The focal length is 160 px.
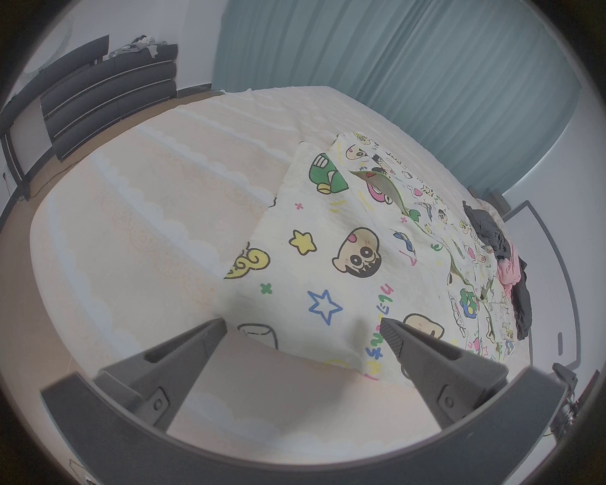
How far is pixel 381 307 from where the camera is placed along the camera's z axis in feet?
0.39

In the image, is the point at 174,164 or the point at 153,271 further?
the point at 174,164

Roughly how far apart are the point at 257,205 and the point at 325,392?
0.483 feet

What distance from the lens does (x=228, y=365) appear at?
7.1 cm

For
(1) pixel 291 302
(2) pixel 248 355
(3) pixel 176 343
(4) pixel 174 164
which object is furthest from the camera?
(4) pixel 174 164

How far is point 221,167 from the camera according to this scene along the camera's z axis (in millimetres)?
149

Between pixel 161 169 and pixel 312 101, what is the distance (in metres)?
0.51

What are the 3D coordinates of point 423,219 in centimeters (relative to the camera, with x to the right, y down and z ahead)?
(20.2, -3.7, 23.2)

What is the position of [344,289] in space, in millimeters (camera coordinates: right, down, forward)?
(31, 34, 115)

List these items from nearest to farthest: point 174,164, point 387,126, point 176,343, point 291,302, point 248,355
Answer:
point 176,343
point 248,355
point 291,302
point 174,164
point 387,126

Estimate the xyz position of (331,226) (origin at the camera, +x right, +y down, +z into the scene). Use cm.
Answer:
(2.6, -1.4, 14.0)

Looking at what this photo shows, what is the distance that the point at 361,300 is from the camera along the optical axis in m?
0.12

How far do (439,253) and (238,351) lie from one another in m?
0.27

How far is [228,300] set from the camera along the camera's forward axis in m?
0.09

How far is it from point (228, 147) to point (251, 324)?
0.631 feet

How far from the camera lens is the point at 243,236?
0.12m

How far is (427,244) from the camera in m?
0.20

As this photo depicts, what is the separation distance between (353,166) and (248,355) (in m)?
0.25

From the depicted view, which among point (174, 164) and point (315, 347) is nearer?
point (315, 347)

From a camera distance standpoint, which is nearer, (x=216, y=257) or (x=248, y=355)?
(x=248, y=355)

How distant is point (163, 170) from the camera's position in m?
0.12

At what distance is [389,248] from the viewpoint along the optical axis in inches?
6.17

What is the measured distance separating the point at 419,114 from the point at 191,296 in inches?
68.14
